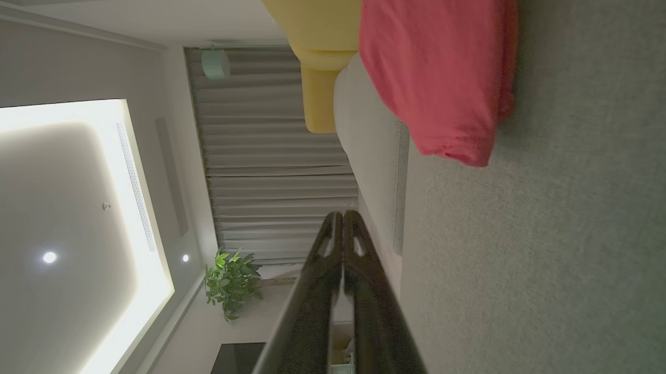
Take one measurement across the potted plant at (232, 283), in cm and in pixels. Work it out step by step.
True span: about 70.7 cm
Endpoints: (231, 257), (235, 318)
Span in pixels = sqrt((235 - 231)^2 + (318 - 257)^2) = 61 px
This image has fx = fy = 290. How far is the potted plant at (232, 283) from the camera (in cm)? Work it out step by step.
Depth = focal length * true span / span in pixels = 290 * 70.7 / 61 = 336.1 cm
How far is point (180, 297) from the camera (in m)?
3.55
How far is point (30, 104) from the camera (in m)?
1.74
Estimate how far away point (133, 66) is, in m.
2.73
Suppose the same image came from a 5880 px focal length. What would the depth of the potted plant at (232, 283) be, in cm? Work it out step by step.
Depth = focal length * true span / span in pixels = 5880 * 70.7 / 61 = 6815.0 cm
